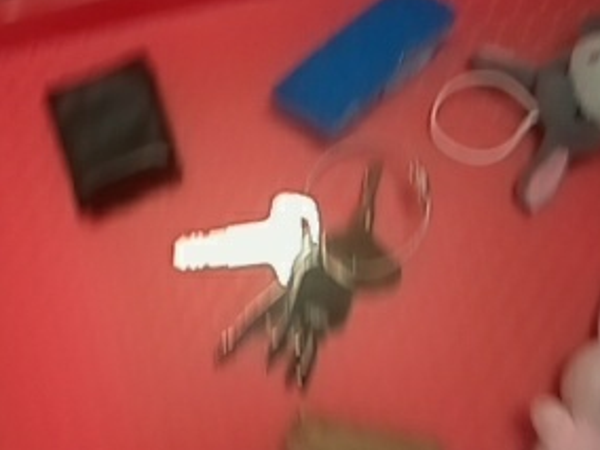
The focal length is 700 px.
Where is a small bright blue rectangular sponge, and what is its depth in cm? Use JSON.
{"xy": [387, 43], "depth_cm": 25.8}
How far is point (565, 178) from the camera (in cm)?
26.4
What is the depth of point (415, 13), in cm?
25.9
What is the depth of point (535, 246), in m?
0.26
